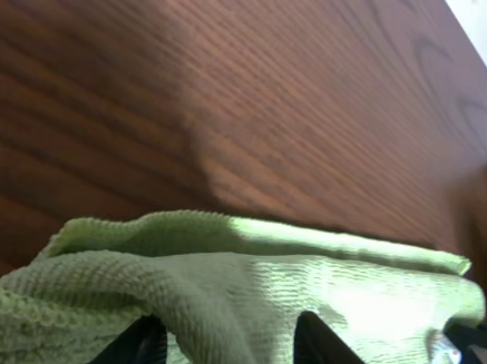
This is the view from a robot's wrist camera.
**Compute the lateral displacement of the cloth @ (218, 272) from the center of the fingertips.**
0.2 centimeters to the left

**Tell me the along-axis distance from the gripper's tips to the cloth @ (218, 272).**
3.3 centimeters

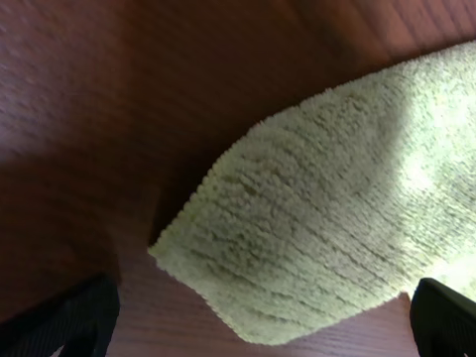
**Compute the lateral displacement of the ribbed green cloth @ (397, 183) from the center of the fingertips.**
6.1 centimeters to the right

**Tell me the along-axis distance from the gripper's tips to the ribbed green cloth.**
5.7 centimeters

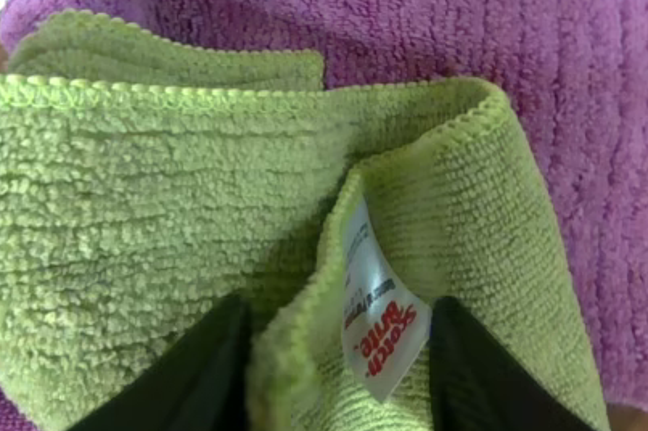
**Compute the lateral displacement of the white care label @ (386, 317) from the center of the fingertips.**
1.0 centimeters to the right

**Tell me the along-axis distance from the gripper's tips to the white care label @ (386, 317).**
0.8 centimeters

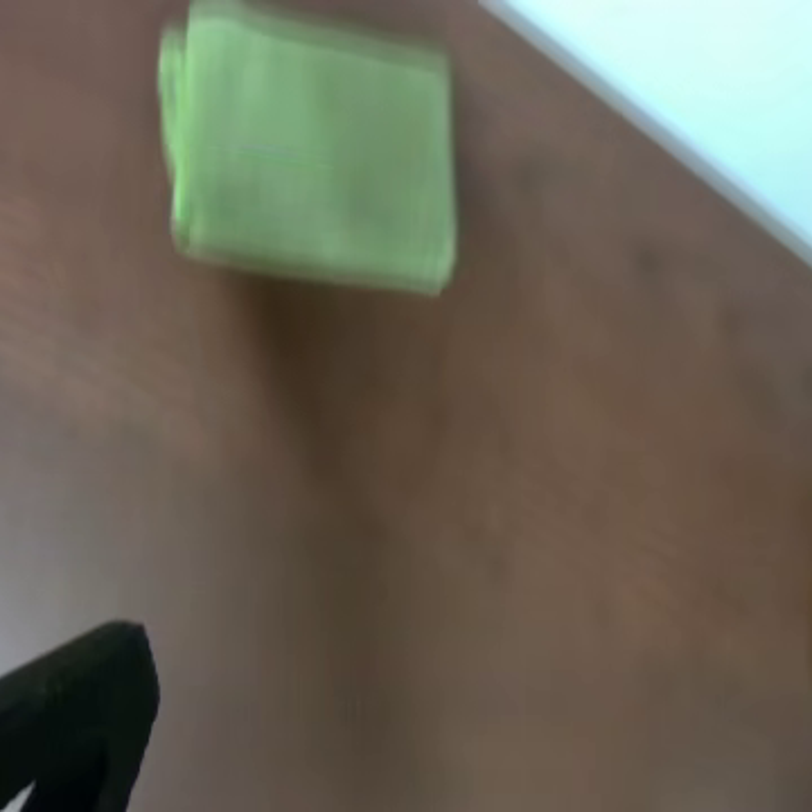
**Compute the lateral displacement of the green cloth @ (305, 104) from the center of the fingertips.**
9.7 centimeters to the left

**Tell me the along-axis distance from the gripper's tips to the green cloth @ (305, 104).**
35.5 centimeters

